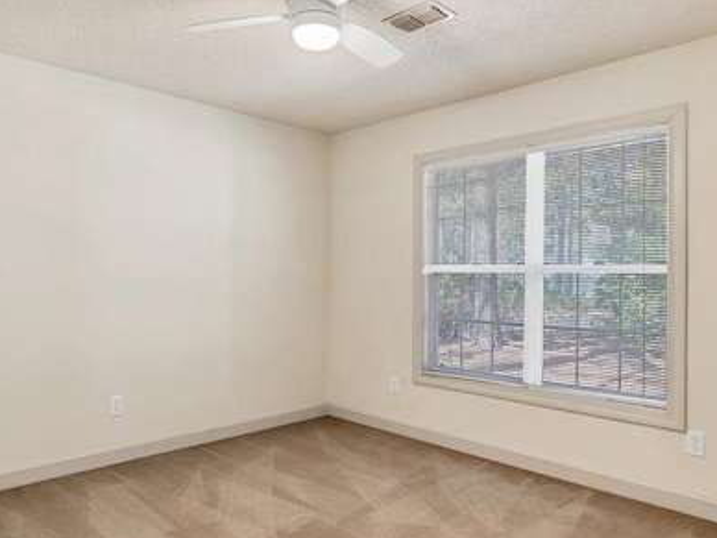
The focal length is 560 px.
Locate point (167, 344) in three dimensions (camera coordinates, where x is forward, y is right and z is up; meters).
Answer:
(3.92, -1.38, -0.54)

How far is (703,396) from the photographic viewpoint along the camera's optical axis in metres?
3.07

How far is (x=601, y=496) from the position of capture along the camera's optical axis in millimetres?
3293

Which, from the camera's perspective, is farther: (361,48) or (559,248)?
(559,248)

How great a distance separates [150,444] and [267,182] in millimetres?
2212

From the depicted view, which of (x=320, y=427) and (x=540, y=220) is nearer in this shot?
(x=540, y=220)

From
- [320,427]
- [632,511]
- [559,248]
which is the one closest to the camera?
[632,511]

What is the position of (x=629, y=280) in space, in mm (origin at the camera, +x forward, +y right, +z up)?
(3389, 1570, -65)

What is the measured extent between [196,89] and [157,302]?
1506mm

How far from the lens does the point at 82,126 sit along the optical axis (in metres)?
3.47

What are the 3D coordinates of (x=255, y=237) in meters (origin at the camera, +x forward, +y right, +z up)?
(4.52, -0.85, 0.26)

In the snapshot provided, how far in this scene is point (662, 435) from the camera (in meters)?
3.20

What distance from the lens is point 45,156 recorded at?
331 centimetres

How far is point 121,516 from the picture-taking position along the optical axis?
280 centimetres

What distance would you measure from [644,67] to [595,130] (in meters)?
0.40

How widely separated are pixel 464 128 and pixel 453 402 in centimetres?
200

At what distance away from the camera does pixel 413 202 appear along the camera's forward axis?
446 centimetres

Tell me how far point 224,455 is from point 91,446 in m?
0.87

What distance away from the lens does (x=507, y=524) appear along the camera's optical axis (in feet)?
9.42

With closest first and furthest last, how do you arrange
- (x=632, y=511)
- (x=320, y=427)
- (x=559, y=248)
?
1. (x=632, y=511)
2. (x=559, y=248)
3. (x=320, y=427)

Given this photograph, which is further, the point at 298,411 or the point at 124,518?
the point at 298,411

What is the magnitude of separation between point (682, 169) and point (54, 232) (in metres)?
3.64

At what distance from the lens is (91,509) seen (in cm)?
288
